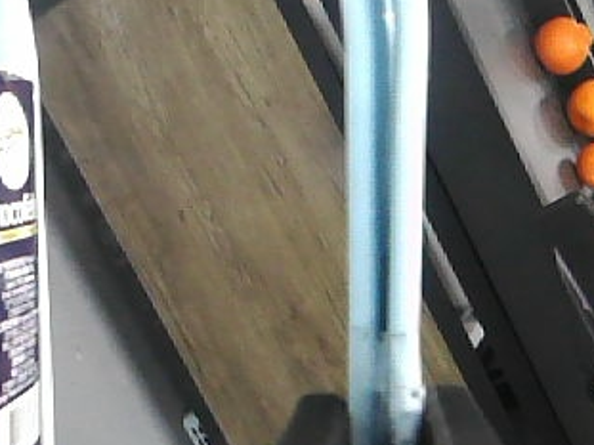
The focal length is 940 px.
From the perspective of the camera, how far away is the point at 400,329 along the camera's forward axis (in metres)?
0.111

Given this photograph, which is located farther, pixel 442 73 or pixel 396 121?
pixel 442 73

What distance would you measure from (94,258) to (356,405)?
1.456 metres

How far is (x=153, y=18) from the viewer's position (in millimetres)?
1271

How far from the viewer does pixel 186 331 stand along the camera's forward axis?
4.625 feet

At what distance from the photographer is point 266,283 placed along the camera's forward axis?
4.351 ft

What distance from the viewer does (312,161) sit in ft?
4.053

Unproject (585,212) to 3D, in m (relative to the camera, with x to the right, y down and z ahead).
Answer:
(0.134, -0.004, 0.429)

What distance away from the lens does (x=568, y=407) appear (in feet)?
3.670

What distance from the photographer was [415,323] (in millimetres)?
112

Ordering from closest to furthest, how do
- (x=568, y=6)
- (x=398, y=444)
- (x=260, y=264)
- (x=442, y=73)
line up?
1. (x=398, y=444)
2. (x=442, y=73)
3. (x=260, y=264)
4. (x=568, y=6)

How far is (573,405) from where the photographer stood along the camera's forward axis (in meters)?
1.111

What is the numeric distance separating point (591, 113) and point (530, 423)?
642 mm

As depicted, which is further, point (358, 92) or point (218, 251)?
point (218, 251)

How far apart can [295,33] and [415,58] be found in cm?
109.9

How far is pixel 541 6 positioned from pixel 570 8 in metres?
0.050

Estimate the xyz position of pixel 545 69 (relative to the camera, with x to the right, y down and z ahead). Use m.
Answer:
(0.431, -0.266, 1.613)

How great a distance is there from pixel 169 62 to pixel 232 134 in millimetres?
127

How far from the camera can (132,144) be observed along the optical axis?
134.8 cm

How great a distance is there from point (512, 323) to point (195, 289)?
0.480 metres

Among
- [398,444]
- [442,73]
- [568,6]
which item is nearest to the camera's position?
[398,444]

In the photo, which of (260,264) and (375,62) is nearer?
(375,62)

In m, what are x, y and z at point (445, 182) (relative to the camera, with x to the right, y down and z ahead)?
(0.176, -0.048, 1.105)
